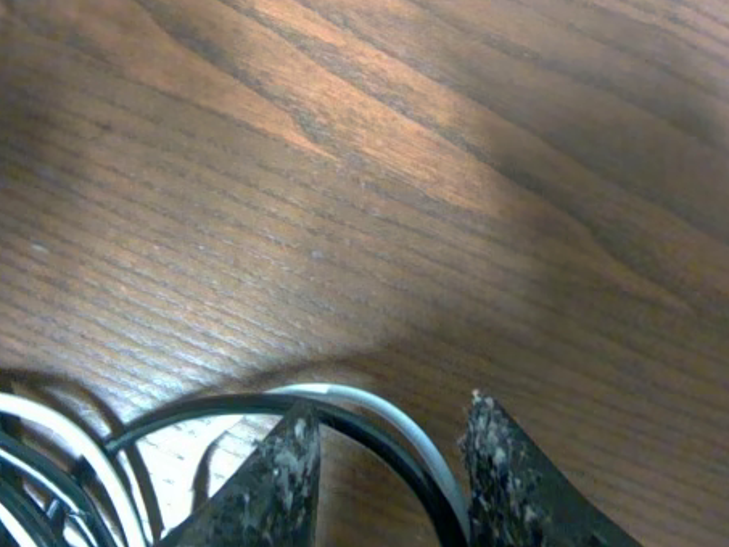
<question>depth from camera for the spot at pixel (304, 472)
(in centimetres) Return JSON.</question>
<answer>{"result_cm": 9.3}</answer>
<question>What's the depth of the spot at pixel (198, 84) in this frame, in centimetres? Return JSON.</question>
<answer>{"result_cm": 14.5}</answer>
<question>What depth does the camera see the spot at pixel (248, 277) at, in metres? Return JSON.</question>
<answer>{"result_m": 0.135}</answer>
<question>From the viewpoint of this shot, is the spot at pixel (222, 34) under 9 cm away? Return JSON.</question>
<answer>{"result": false}</answer>
